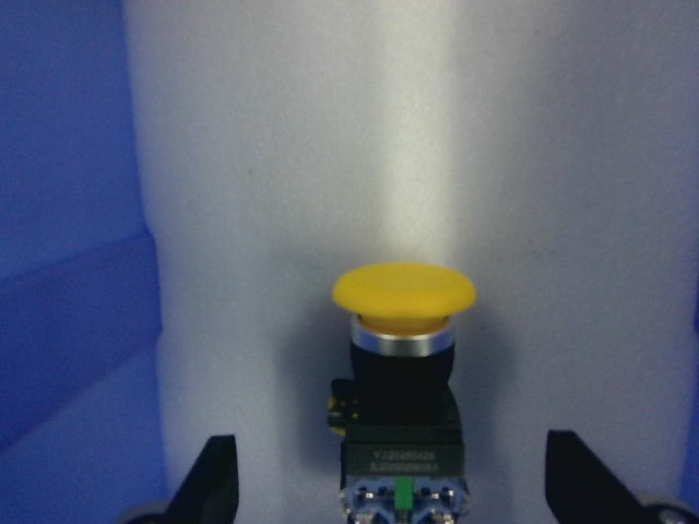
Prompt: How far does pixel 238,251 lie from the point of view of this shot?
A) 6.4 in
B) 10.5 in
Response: A)

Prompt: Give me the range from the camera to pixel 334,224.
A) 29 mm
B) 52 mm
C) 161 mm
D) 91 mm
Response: C)

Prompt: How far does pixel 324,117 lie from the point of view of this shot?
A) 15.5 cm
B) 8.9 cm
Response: A)

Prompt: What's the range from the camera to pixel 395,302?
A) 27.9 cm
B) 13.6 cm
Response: B)

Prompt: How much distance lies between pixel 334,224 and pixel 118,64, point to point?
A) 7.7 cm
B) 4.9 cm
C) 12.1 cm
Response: A)

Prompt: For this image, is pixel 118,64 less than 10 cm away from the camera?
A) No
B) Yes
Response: A)

